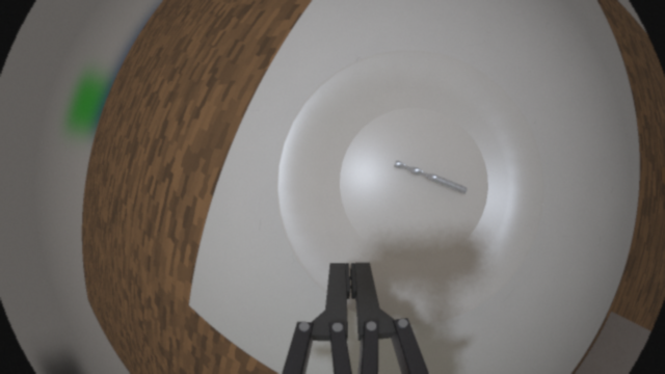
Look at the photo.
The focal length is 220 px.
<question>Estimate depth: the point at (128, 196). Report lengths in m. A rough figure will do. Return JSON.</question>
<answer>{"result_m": 1.40}</answer>
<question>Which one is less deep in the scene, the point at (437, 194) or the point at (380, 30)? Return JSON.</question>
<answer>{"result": "point at (437, 194)"}</answer>
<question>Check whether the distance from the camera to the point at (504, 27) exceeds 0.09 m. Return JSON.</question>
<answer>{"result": true}</answer>
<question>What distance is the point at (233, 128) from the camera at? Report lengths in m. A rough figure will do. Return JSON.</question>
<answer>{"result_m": 1.10}</answer>
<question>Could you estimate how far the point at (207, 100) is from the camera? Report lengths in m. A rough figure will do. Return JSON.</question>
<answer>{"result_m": 1.18}</answer>
